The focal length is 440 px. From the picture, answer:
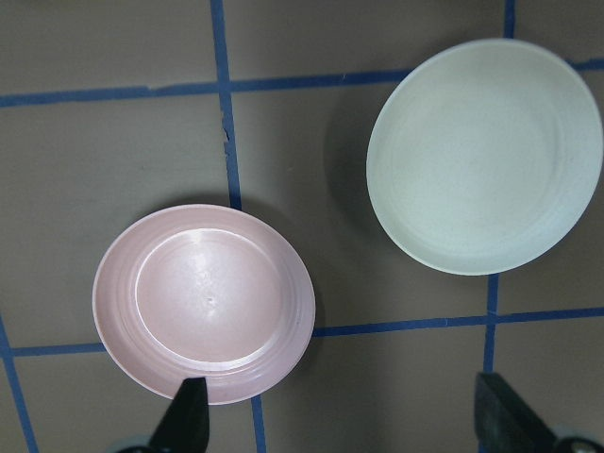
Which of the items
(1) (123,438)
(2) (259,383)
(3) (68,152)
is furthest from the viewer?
(1) (123,438)

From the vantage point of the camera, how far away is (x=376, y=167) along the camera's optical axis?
1.131ft

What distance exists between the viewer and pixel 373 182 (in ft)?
1.128

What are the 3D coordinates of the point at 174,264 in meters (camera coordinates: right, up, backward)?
(-0.118, -0.035, -0.389)

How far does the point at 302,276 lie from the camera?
0.385 m

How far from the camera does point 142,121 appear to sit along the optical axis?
1.162 feet

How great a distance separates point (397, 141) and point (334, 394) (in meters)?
0.253

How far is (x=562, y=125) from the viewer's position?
0.349 m

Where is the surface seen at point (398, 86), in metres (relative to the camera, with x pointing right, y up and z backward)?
(0.070, 0.105, -0.328)

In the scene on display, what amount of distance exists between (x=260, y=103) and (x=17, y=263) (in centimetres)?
26.2

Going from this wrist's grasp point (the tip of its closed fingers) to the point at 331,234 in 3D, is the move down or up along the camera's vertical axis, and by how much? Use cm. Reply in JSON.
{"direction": "up", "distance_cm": 5.1}

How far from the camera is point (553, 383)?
42.8cm

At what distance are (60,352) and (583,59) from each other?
52.3 centimetres

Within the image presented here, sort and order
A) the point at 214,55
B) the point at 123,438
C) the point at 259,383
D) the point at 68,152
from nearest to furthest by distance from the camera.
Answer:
the point at 214,55
the point at 68,152
the point at 259,383
the point at 123,438

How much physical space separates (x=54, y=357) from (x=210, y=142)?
262mm

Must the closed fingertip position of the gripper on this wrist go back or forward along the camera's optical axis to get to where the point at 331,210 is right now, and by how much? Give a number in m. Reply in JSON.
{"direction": "forward", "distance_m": 0.217}

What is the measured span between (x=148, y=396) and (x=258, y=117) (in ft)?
0.965

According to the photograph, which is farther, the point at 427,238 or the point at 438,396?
the point at 438,396

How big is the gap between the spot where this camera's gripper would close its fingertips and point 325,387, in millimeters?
287

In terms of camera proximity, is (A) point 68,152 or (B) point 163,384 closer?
(A) point 68,152

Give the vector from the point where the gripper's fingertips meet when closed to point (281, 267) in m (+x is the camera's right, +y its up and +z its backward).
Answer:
(-0.034, 0.021, -0.229)

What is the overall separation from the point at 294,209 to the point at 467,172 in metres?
0.147

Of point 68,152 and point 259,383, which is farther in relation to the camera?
point 259,383

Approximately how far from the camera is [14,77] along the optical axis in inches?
13.54

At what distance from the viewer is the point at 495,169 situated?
36.2cm

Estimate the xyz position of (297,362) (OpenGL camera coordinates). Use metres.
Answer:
(-0.008, -0.132, -0.421)

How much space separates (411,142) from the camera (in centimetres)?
35.3
